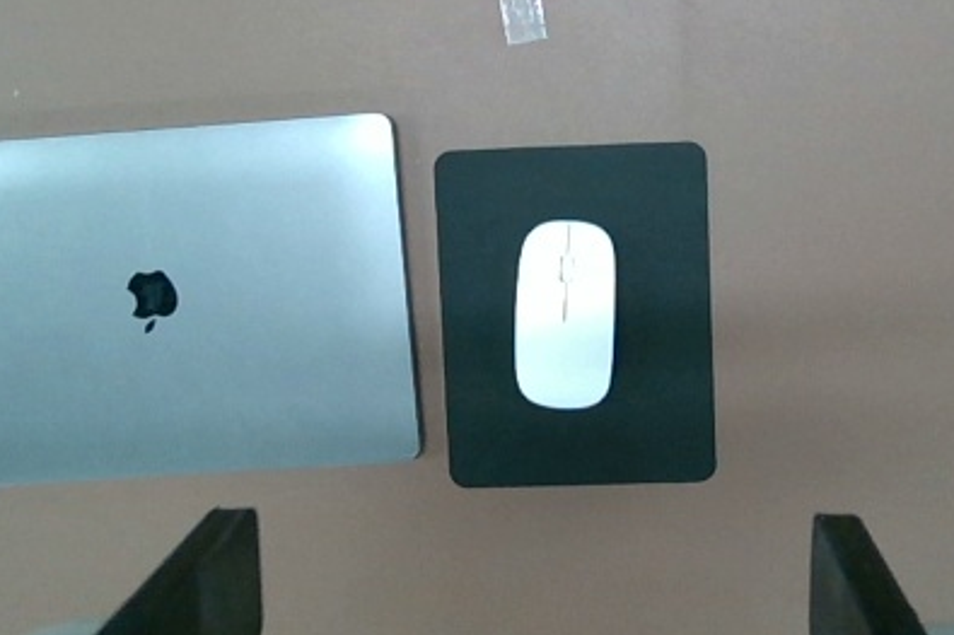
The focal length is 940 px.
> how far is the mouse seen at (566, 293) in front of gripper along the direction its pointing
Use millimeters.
374
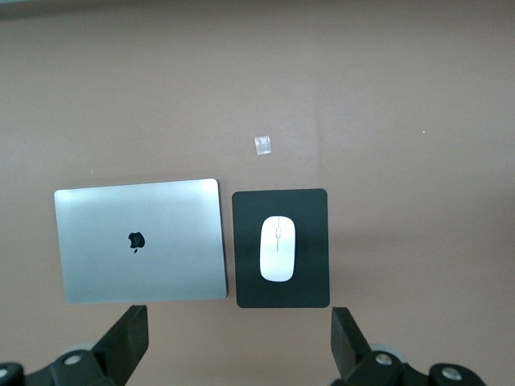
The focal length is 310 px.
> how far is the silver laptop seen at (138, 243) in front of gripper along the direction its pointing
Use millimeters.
383
